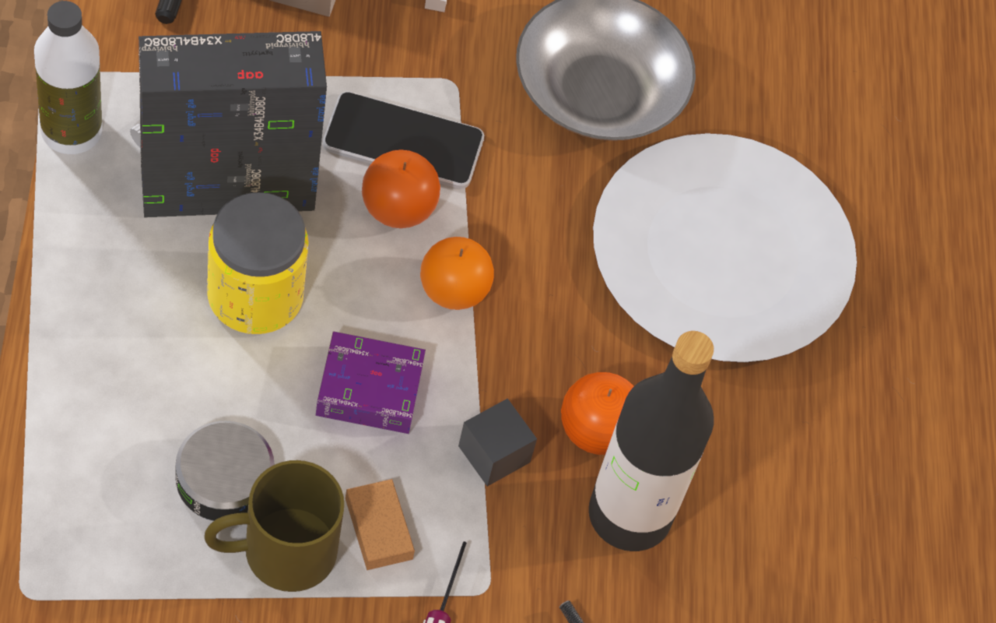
Q1. Compute the norm of the vector from the spot at (194, 481) to the box at pixel (380, 524).
A1. About 0.5 ft.

Q2. At what distance from the camera does the jar at pixel (257, 263) appear?
A2. About 6.8 ft.

Q3. Give the 3D distance separating the can at pixel (220, 468) and the jar at pixel (257, 263).
A3. About 0.6 ft.

Q4. Estimate the camera's range to the box at pixel (380, 524).
A4. About 6.7 ft.

Q5. If I'm looking through this camera, how far away is the phone at pixel (403, 130)?
A5. About 7.5 ft.

